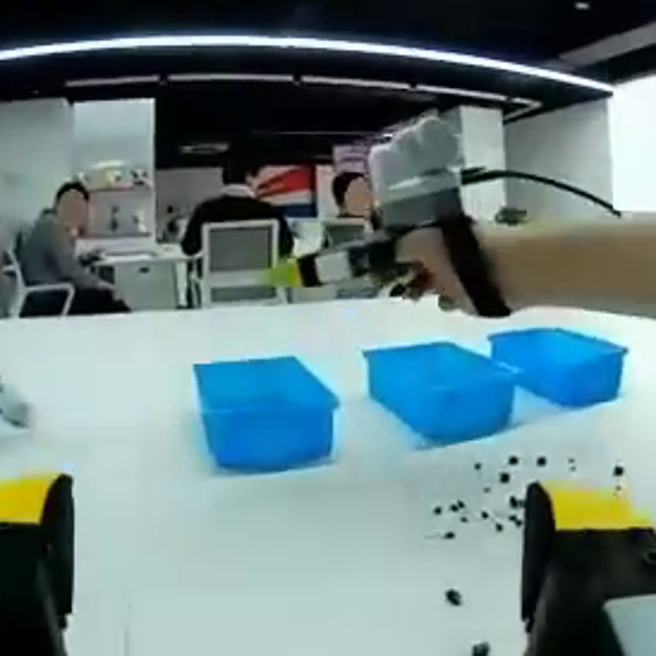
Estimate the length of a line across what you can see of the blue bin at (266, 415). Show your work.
True size ~ 11.3 cm
Opposite edges: (205, 419), (334, 409)
Size in pixels = sqrt((334 - 205)**2 + (419 - 409)**2) = 129 px
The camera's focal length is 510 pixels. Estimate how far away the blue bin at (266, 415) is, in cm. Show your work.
Depth = focal length * true size / size in pixels = 510 * 11.3 / 129 = 44.7 cm
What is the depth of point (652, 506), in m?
0.265
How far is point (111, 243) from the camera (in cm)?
397.6
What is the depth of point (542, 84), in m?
4.537
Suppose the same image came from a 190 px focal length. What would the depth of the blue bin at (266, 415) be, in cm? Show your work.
Depth = focal length * true size / size in pixels = 190 * 11.3 / 129 = 16.6 cm
